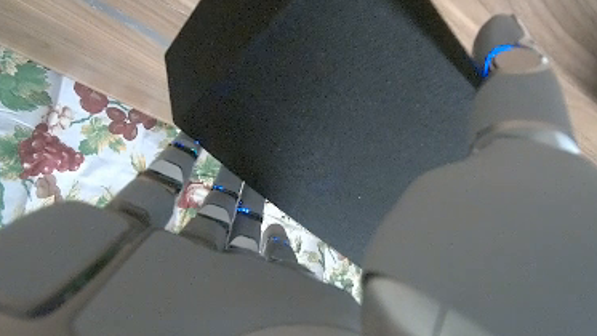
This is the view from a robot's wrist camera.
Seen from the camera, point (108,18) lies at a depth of 43.6 cm.
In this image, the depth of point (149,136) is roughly 67.0 cm.
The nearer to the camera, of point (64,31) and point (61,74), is point (64,31).
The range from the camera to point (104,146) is 62.6 cm.
